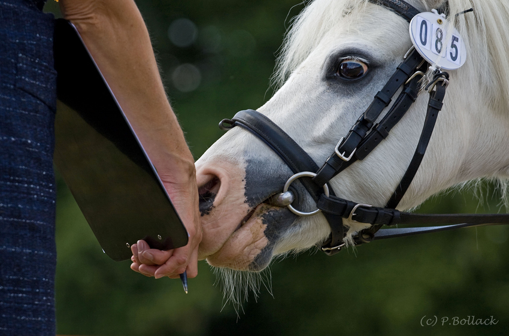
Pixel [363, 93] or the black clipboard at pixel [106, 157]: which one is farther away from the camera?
pixel [363, 93]
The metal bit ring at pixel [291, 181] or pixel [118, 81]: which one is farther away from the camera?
metal bit ring at pixel [291, 181]
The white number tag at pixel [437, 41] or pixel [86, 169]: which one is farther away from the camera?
white number tag at pixel [437, 41]
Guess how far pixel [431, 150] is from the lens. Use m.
1.069
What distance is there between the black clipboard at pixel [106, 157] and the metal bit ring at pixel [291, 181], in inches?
11.6
